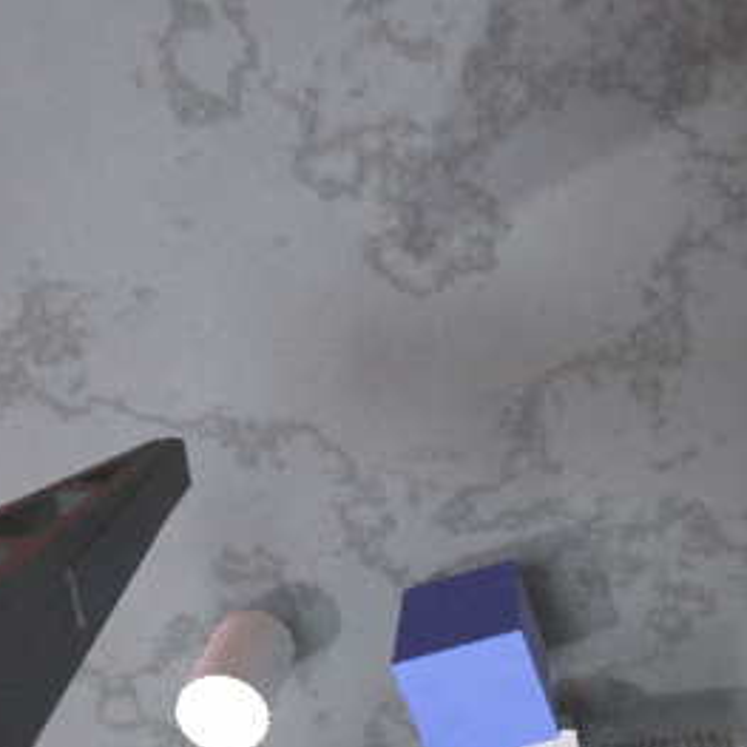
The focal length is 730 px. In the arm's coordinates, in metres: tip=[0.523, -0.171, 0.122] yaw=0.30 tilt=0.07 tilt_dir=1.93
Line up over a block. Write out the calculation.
Block: pixel (475, 666)
Where the gripper would land: (475, 357)
Gap right in the image: about -0.001 m
Gap up in the image: about -0.064 m
Image right, in the arm's axes = (cos(yaw), sin(yaw)) = (cos(0.30), sin(0.30)) = (0.955, 0.296)
Image up, in the arm's axes = (-sin(yaw), cos(yaw)) = (-0.296, 0.955)
Move = gap right * image right + gap up * image up = -0.001 * (0.955, 0.296) + (-0.064) * (-0.296, 0.955) = (0.018, -0.061) m
Goal = tip + move = (0.523, -0.171) + (0.018, -0.061) = (0.541, -0.232) m
Length of the move = sqrt(0.018^2 + (-0.061)^2) = 0.064 m
Lined up before the move (within 0.02 m)? 0.064 >= 0.02, so no
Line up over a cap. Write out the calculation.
Cap: pixel (237, 683)
Where the gripper would land: (475, 357)
Gap right in the image: about -0.057 m
Gap up in the image: about -0.071 m
Image right, in the arm's axes = (cos(yaw), sin(yaw)) = (cos(0.30), sin(0.30)) = (0.955, 0.296)
Image up, in the arm's axes = (-sin(yaw), cos(yaw)) = (-0.296, 0.955)
Move = gap right * image right + gap up * image up = -0.057 * (0.955, 0.296) + (-0.071) * (-0.296, 0.955) = (-0.033, -0.085) m
Goal = tip + move = (0.523, -0.171) + (-0.033, -0.085) = (0.490, -0.256) m
Length of the move = sqrt((-0.033)^2 + (-0.085)^2) = 0.091 m
Lined up before the move (within 0.02 m)? 0.091 >= 0.02, so no
